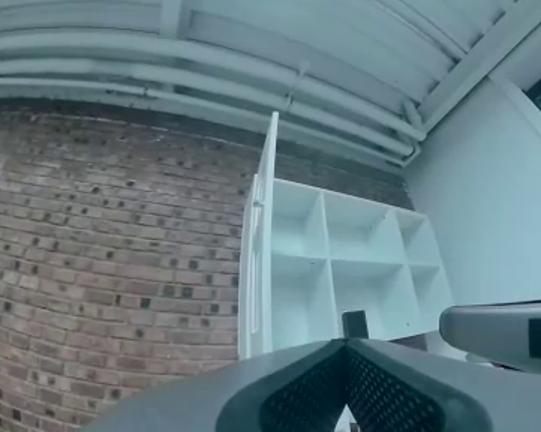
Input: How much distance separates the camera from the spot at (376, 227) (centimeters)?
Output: 110.8
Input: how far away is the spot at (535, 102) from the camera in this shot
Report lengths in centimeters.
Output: 78.7
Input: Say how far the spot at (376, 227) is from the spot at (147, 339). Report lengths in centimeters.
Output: 115.9
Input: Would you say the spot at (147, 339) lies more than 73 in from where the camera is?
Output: no
